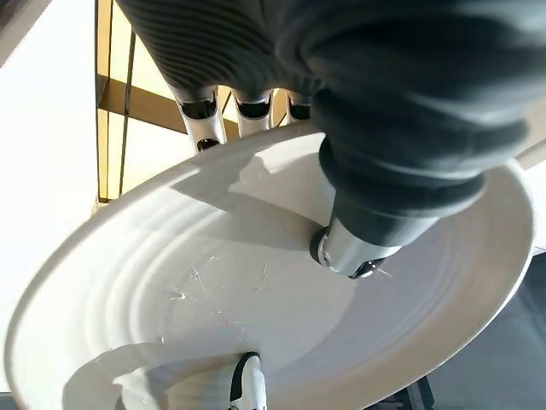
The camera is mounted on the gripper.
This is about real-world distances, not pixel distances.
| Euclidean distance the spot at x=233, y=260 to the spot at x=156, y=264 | 3 centimeters. |
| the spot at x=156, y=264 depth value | 11 centimeters. |
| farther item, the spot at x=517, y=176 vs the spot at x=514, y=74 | The spot at x=517, y=176. |
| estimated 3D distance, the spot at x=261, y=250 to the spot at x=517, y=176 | 11 centimeters. |
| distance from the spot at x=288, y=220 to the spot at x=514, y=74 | 8 centimeters. |
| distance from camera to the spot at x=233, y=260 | 12 centimeters. |
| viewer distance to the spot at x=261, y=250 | 12 centimeters. |
